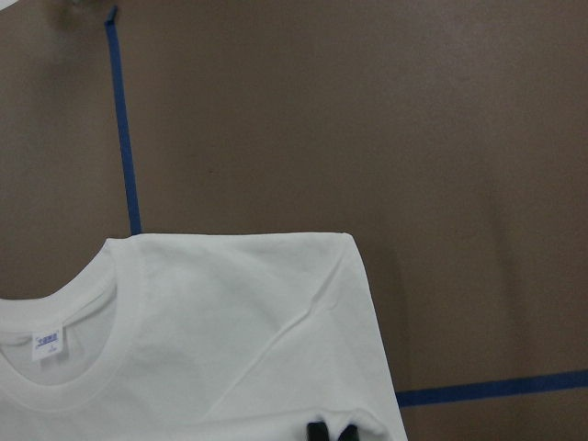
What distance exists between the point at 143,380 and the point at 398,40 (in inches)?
12.84

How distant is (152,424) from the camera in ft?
1.086

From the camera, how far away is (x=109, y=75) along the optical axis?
378mm

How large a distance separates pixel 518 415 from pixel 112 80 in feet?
1.332

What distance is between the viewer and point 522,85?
0.939ft

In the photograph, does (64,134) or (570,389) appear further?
(64,134)

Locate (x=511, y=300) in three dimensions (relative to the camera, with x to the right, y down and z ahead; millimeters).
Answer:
(140, 53, 275)

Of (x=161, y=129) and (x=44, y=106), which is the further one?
(x=44, y=106)

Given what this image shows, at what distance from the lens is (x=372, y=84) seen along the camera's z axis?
314 millimetres

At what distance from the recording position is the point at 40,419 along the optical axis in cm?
36.0

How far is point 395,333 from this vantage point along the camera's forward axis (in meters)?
0.292

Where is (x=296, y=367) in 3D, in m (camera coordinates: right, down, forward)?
(0.001, 0.107, 0.305)

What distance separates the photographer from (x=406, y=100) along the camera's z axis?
306 millimetres

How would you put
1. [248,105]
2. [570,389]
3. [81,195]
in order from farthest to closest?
[81,195]
[248,105]
[570,389]

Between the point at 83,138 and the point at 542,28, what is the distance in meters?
0.373

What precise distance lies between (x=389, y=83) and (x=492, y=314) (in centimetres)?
17.6

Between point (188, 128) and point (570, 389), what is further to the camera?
point (188, 128)

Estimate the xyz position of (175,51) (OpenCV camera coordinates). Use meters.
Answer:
(-0.102, -0.143, 0.362)

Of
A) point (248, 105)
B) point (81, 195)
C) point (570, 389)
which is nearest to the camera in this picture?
point (570, 389)

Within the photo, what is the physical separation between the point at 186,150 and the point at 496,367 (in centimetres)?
27.8

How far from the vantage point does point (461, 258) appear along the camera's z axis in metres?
0.285

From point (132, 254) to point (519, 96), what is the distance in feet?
1.030

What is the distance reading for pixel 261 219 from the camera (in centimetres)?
32.6
